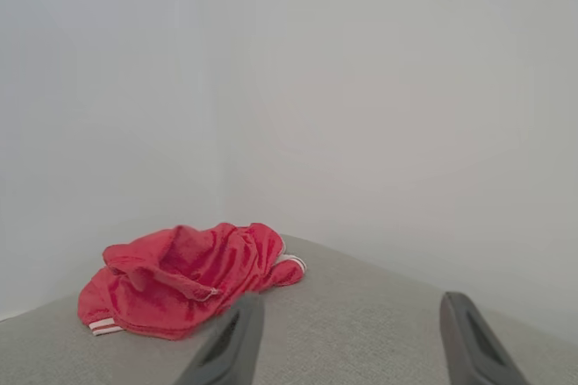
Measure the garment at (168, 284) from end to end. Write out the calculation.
True span ≈ 21.1 cm
Edge pixels: (78, 313), (284, 249)
Span in pixels = √((284 - 78)² + (313 - 249)²) = 216 px
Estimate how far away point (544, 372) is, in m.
0.355
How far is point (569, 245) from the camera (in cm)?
50.4
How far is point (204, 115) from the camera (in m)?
0.943
